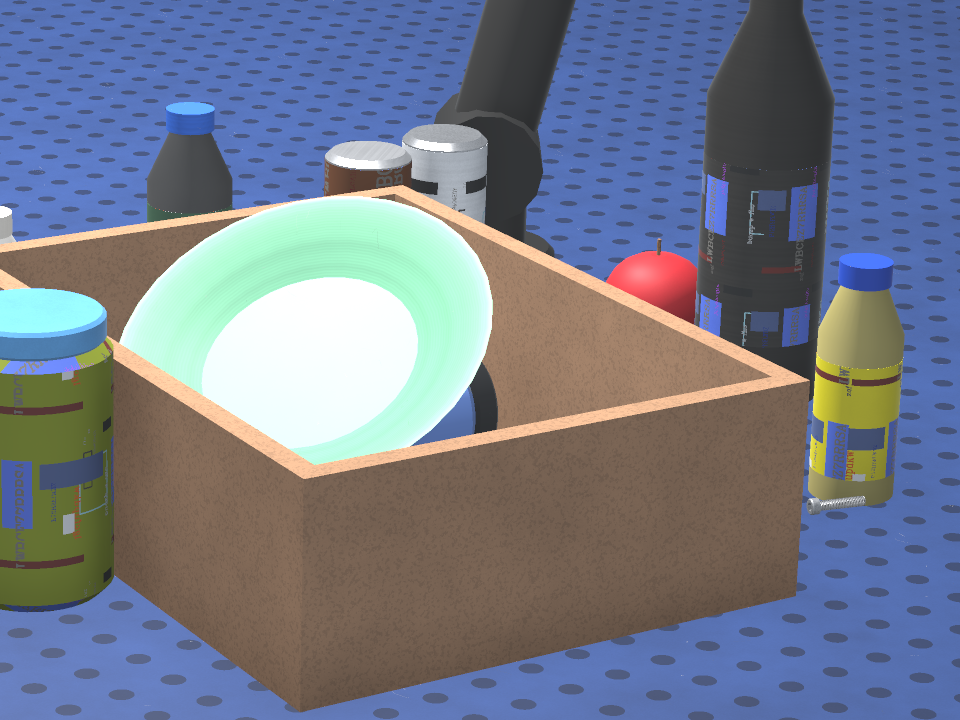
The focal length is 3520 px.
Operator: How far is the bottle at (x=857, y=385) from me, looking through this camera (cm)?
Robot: 195 centimetres
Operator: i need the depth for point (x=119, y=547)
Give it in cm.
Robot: 184 centimetres
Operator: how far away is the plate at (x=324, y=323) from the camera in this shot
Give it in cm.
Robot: 195 centimetres
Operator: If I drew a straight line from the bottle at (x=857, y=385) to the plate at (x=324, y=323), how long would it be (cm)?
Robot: 30 centimetres
